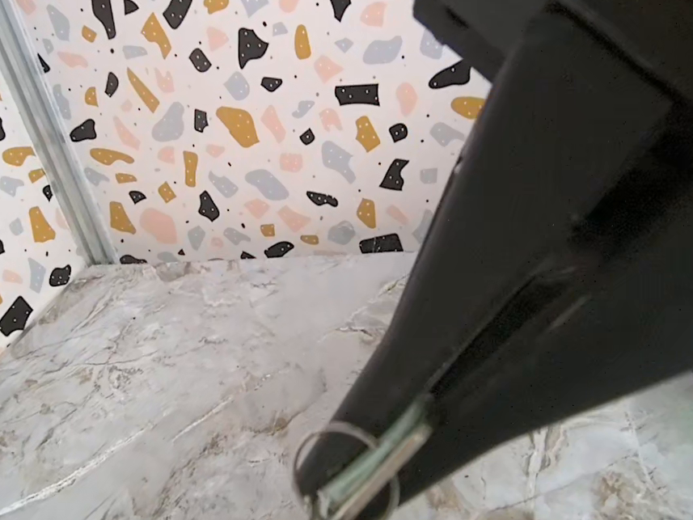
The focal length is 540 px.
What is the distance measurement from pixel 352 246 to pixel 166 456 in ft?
1.296

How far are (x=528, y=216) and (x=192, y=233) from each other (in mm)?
765

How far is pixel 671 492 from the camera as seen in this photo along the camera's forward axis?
1.232 feet

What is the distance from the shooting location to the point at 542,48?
0.247 feet

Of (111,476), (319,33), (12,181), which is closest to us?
(111,476)

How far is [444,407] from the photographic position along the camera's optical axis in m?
0.086

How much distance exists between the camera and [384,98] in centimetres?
66.3

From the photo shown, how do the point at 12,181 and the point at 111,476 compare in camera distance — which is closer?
the point at 111,476

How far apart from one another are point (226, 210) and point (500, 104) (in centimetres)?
71.8

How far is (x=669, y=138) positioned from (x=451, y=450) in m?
0.051

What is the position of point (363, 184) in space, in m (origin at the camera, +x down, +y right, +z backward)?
(-0.088, 0.017, -0.719)

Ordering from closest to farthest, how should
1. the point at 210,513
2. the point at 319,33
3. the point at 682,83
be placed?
the point at 682,83 → the point at 210,513 → the point at 319,33

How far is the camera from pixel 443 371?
0.086 m

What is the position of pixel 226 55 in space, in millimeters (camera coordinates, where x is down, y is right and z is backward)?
(-231, -151, -665)

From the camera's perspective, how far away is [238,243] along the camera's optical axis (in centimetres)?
79.2

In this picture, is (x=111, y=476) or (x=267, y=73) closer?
(x=111, y=476)

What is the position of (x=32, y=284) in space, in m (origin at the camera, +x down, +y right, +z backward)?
(0.033, -0.438, -0.711)

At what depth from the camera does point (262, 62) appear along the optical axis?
2.174ft

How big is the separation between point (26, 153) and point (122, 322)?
280 millimetres

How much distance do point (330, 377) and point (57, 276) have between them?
0.485 m

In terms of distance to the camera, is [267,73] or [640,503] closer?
[640,503]

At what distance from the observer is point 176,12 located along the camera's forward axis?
0.650 metres

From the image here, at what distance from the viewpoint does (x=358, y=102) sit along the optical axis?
668 mm
